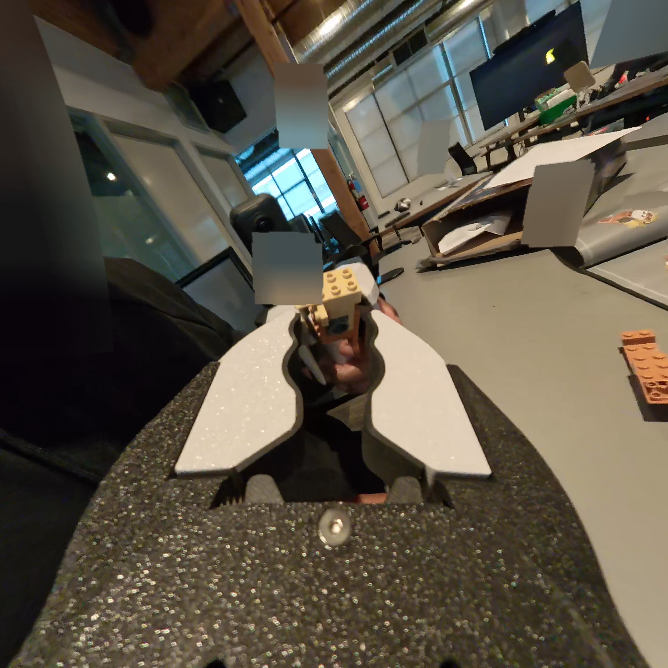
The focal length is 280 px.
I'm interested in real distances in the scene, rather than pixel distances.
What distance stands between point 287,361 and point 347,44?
5.508 metres

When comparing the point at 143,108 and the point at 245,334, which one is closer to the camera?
the point at 245,334

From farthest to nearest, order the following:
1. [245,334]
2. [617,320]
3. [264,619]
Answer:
[245,334], [617,320], [264,619]

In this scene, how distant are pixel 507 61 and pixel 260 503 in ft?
22.187

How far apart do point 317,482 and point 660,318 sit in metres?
0.308

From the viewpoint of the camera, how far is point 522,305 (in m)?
0.320

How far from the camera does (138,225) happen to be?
219.4cm

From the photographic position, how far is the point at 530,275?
14.35 inches

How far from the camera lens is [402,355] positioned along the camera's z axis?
97 millimetres

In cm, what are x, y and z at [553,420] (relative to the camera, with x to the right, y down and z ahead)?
(15.0, 5.9, 19.1)

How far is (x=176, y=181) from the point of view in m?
2.736

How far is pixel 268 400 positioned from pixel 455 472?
1.97 inches

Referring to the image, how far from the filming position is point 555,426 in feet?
0.615

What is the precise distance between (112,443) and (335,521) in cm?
23.1

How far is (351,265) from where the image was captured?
19.0cm

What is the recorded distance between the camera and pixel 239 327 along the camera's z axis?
2.905 ft

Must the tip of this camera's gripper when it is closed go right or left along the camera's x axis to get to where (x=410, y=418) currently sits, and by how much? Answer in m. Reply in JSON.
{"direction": "right", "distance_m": 0.021}

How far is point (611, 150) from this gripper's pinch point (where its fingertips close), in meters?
0.645

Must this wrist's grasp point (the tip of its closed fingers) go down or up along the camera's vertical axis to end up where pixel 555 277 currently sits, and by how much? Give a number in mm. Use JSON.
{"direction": "up", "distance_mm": 57}

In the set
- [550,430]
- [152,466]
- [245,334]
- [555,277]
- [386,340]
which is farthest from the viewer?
[245,334]

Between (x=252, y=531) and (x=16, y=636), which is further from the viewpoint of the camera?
(x=16, y=636)

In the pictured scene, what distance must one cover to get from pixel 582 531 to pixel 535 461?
0.014 m

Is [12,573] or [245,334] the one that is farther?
[245,334]

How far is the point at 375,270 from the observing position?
0.937m

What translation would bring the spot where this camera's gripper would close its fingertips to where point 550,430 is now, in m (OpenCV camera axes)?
(0.144, 0.074, 0.043)

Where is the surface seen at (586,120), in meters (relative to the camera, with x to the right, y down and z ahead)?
(2.316, -1.955, 2.568)

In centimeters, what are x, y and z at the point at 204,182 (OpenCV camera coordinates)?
(-141.7, -165.7, 306.5)
